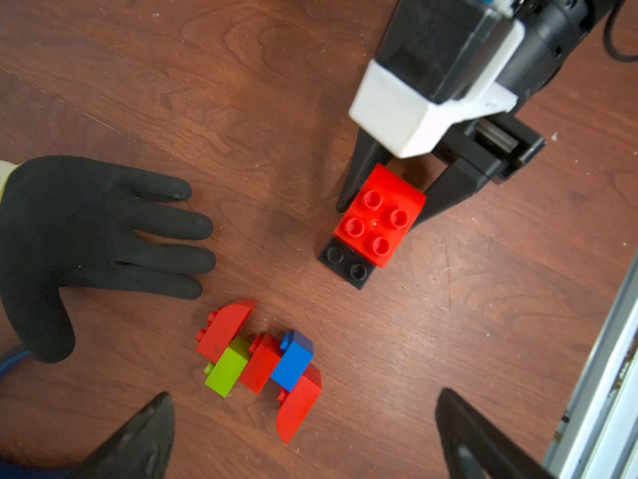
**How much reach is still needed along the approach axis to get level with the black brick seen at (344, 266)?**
~9.4 cm.

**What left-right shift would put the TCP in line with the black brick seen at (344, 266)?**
Right 2.5 cm.

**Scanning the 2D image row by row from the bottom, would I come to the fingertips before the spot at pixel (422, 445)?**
No.

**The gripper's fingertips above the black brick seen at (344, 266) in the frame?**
No.

